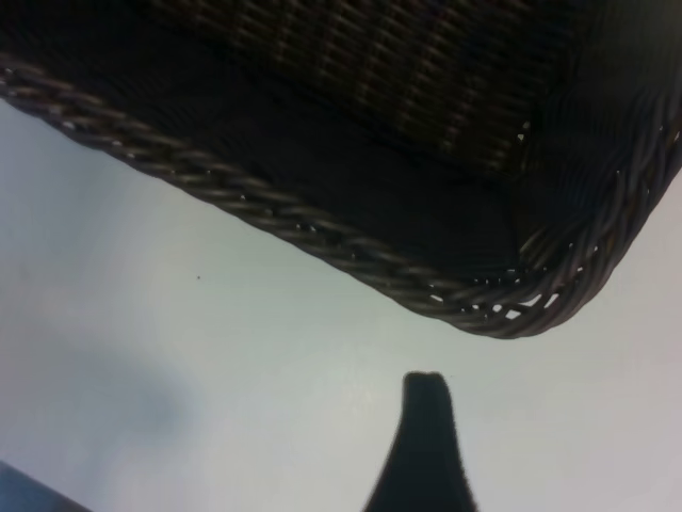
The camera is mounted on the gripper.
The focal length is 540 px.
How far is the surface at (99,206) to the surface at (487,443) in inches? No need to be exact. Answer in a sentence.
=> The distance of the surface at (99,206) from the surface at (487,443) is about 10 inches.
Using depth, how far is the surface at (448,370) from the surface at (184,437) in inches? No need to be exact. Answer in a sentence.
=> The actual distance between the surface at (448,370) and the surface at (184,437) is close to 6 inches.
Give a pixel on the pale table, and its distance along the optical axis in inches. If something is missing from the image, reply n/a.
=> (214,363), 13 inches
